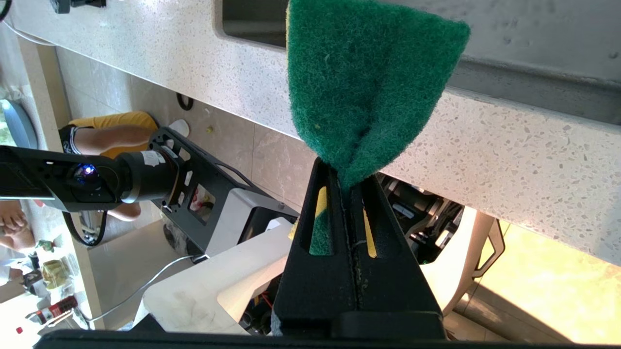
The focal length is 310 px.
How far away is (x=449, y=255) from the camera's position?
38.67 inches

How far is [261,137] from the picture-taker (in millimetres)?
1635

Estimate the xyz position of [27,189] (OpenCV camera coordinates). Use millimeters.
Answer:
(-352, 17, 386)

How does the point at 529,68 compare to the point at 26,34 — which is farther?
the point at 26,34

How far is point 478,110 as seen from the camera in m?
0.275

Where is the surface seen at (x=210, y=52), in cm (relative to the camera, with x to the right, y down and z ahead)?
(-14.2, -17.7, 44.4)

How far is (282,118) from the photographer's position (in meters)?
0.405

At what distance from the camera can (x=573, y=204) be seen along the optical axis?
0.256 m

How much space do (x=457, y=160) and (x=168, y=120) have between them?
6.946 feet

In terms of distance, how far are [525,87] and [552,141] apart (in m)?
0.098

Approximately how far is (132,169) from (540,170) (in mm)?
533

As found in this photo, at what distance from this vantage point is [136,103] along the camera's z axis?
227.7 centimetres

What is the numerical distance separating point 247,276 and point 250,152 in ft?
4.670

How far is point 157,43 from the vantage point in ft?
1.662

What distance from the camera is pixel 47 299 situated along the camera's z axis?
1503 mm

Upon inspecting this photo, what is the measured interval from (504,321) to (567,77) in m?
1.123

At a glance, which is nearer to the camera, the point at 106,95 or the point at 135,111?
the point at 135,111

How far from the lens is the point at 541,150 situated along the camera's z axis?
10.15 inches

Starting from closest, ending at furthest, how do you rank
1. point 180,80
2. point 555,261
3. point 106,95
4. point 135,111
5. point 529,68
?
point 529,68 → point 180,80 → point 555,261 → point 135,111 → point 106,95

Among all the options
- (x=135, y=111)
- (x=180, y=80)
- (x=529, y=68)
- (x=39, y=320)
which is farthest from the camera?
(x=135, y=111)

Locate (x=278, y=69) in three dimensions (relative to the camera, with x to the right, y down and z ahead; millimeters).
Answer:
(-40, -131, 385)

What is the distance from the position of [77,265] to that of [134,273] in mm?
649
